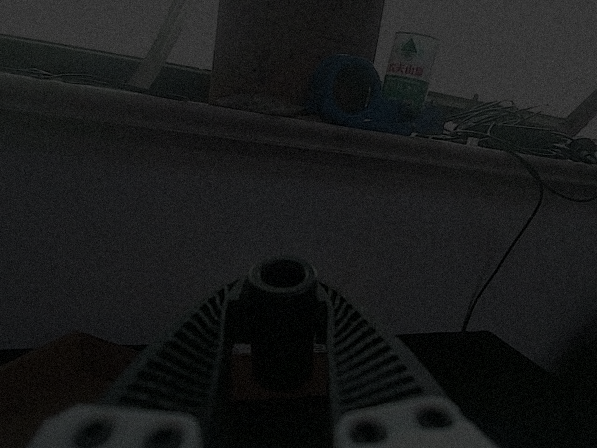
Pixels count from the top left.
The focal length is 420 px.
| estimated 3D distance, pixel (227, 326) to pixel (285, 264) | 30 mm |
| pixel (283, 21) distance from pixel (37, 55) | 315 mm |
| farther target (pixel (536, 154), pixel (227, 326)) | pixel (536, 154) |
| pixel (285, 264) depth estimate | 136 mm |
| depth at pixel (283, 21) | 496 mm |
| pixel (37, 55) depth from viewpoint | 535 mm |
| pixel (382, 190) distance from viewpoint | 543 mm |
